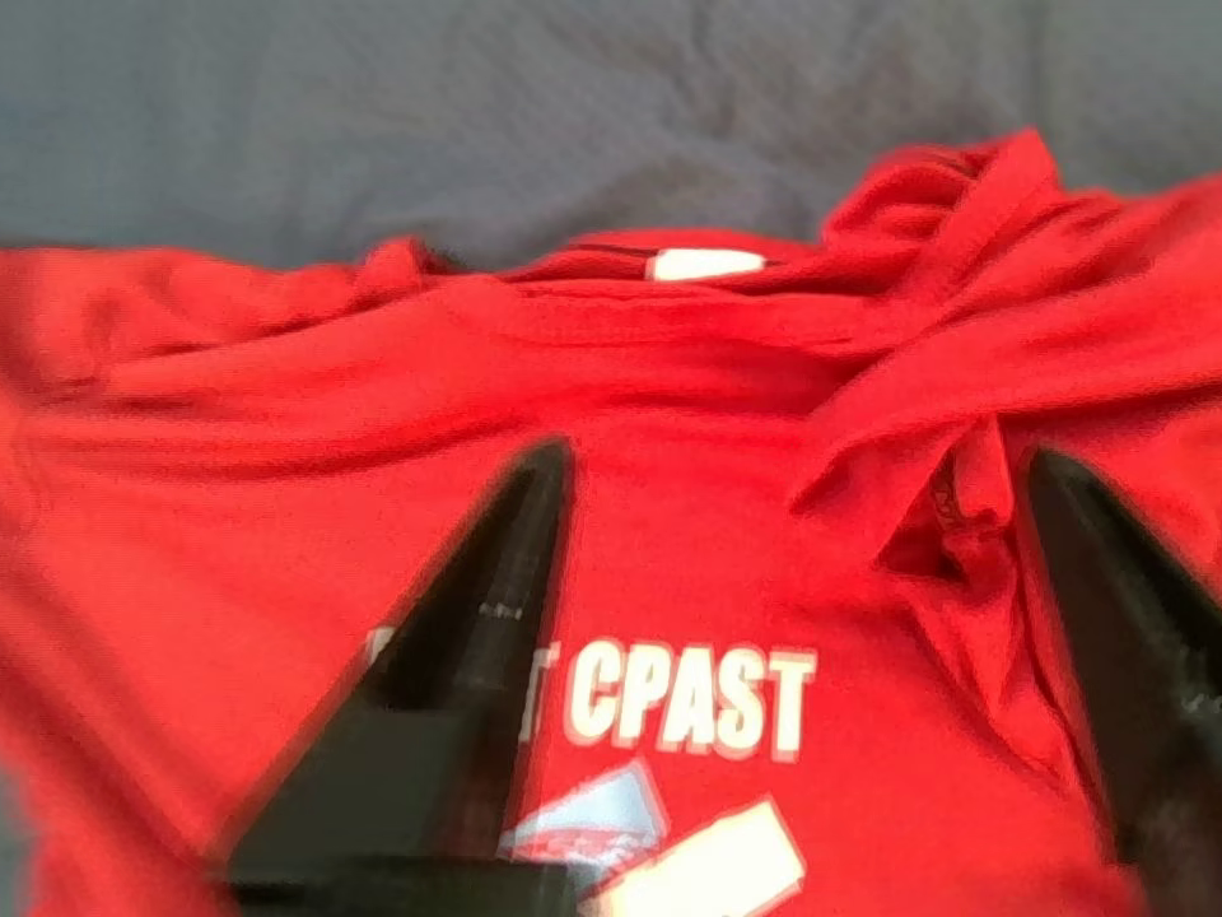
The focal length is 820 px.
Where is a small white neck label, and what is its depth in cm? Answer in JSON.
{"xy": [677, 263], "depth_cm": 23.8}
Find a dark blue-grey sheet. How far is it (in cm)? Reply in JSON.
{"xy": [276, 131], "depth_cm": 29.9}
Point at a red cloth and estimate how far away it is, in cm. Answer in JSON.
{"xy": [219, 431], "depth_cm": 26.3}
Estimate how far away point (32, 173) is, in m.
0.32
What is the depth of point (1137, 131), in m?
0.23
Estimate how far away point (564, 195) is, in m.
0.27
